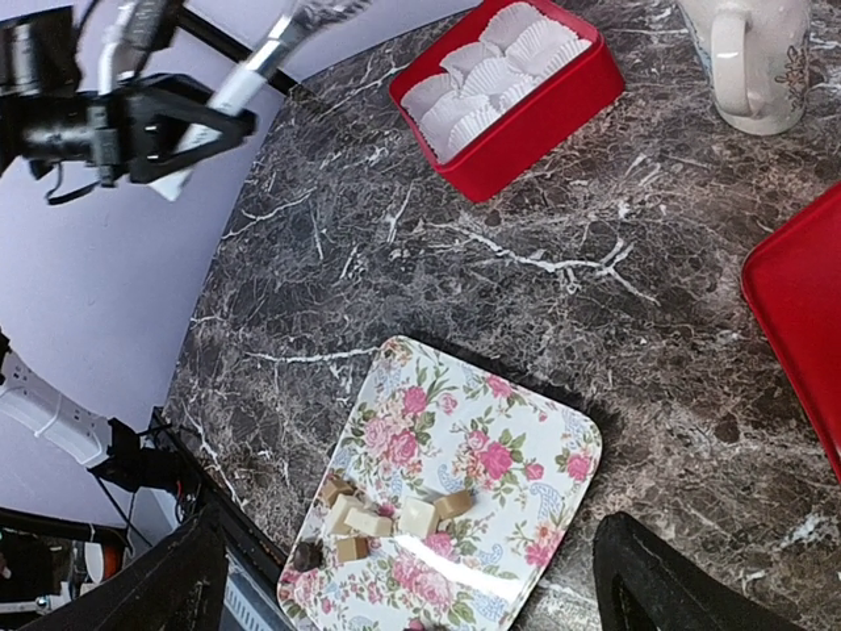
Which way, left or right, should a helper shove the cream mug, as seen by the camera, so the gap between it and the gripper shrinks?
Answer:
Left
If a gradient fades the image to black at its top edge, which of the cream mug or the red lid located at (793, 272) would be dimmed more?
Answer:
The cream mug
Hooking the cream mug and towing it leftward across the picture would take it which way, away from the centre or toward the centre?
Answer:
Toward the centre
